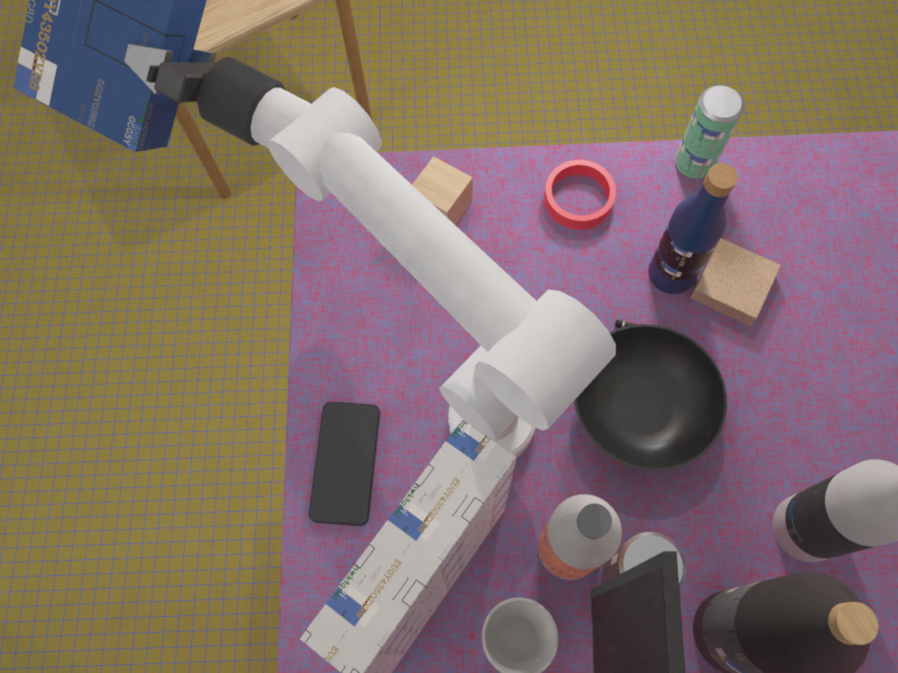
camera range to the box @ (x=415, y=556) = 664 millimeters.
spatial distance the cup @ (x=519, y=636) to pixel (x=622, y=124) = 1403 millimeters.
the can @ (x=709, y=131) camera depth = 1006 millimeters.
estimated depth of pixel (x=622, y=124) = 1982 millimeters.
pixel (x=8, y=652) vs the cup @ (x=519, y=636) nearer = The cup @ (x=519, y=636).
pixel (x=67, y=648) depth value = 1592 millimeters.
depth of pixel (x=311, y=493) = 963 millimeters.
